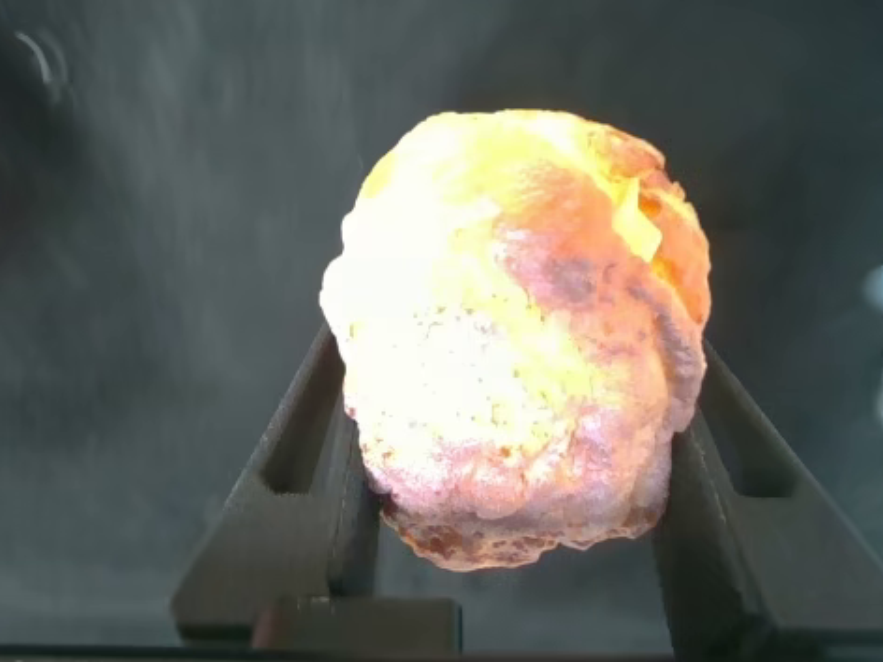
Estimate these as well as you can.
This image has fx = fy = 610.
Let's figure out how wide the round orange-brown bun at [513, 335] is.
2.0 inches

